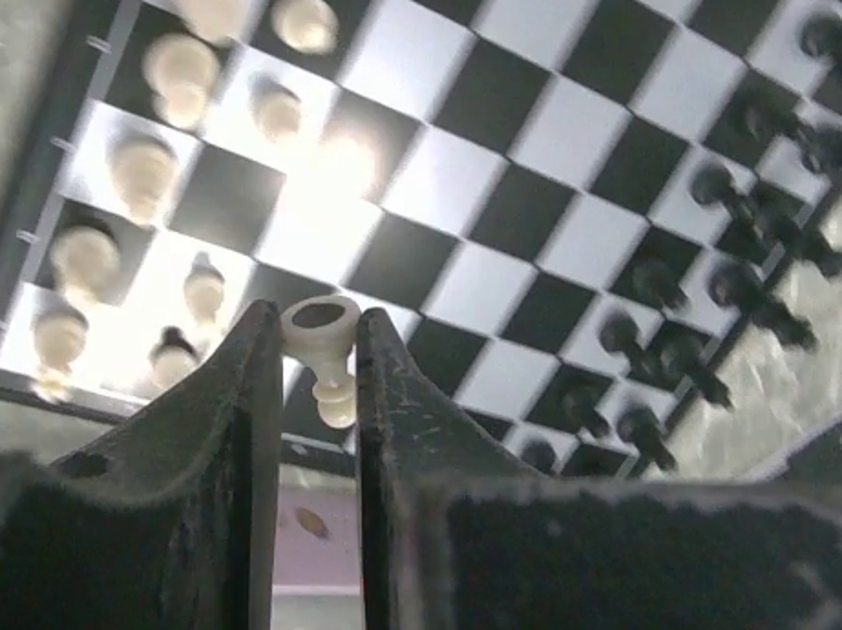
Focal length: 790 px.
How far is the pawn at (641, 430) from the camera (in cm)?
30.9
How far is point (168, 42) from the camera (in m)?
0.218
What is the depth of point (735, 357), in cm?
35.2
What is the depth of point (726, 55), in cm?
26.6
